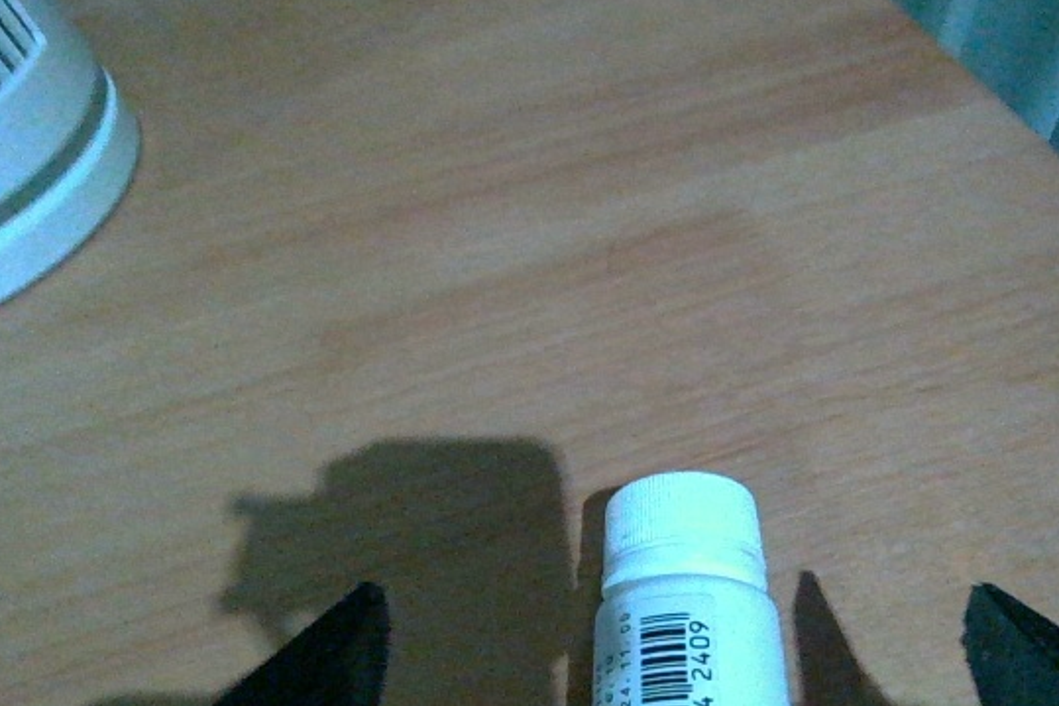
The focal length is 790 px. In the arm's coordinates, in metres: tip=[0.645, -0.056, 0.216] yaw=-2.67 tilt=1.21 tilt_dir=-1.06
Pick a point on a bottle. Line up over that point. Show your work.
Bottle: pixel (690, 675)
Where the gripper would land: (671, 660)
Offset right in the picture ≈ 0.003 m
Offset up in the picture ≈ -0.003 m
Picture right, in the arm's axes = (cos(yaw), sin(yaw)) = (cos(-2.67), sin(-2.67)) = (-0.891, -0.454)
Picture up, in the arm's axes = (-sin(yaw), cos(yaw)) = (0.454, -0.891)
Move = offset right · picture right + offset up · picture up = 0.003 · (-0.891, -0.454) + (-0.003) · (0.454, -0.891) = (-0.004, 0.001) m
Goal = tip + move = (0.645, -0.056) + (-0.004, 0.001) = (0.641, -0.055) m
Length of the move = √((-0.004)² + 0.001²) = 0.004 m
Lined up already (within 0.02 m)? 0.004 < 0.02, so yes
